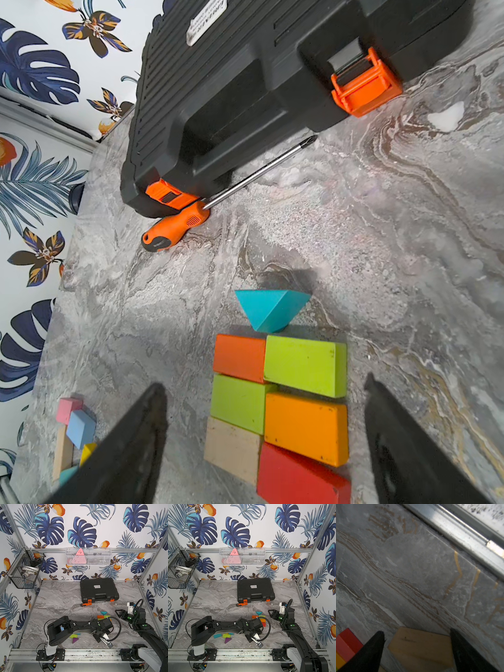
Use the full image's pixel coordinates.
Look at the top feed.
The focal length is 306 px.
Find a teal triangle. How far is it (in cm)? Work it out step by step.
Pixel: (271, 309)
Edges: (272, 289), (272, 333)
Size in the image = 333 - 289 = 44 px
Actual size ≈ 3.4 cm
Distance = focal length · actual size / size in the image = 306 · 3.4 / 44 = 23.6 cm
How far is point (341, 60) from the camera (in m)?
0.205
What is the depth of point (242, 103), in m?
0.284
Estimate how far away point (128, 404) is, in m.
0.368
